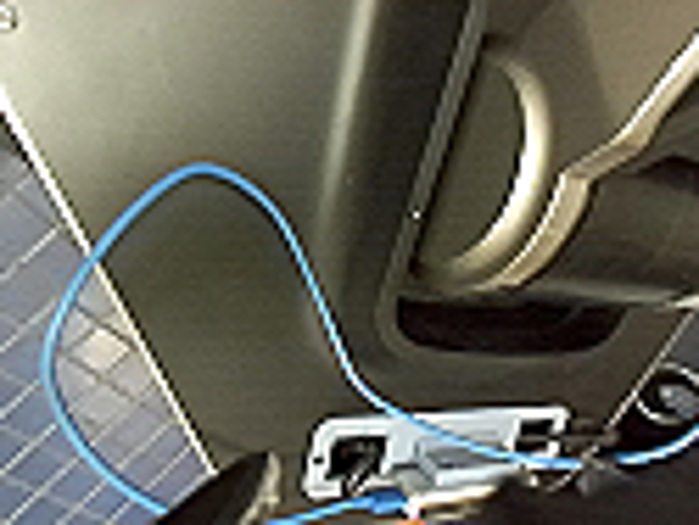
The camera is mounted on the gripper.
<question>What is the distance between the camera and the spot at (573, 360)?</question>
<answer>about 13.7 in</answer>
<question>What is the distance between the camera and the spot at (472, 170)?</question>
<answer>about 9.2 in</answer>
<question>What is the distance between the camera and the spot at (405, 64)?</question>
<answer>about 9.6 in</answer>
<question>What is the distance between the camera and the spot at (159, 215)?</question>
<answer>about 9.0 in</answer>
<question>What is the distance between the camera and the spot at (232, 421)?</question>
<answer>about 10.6 in</answer>
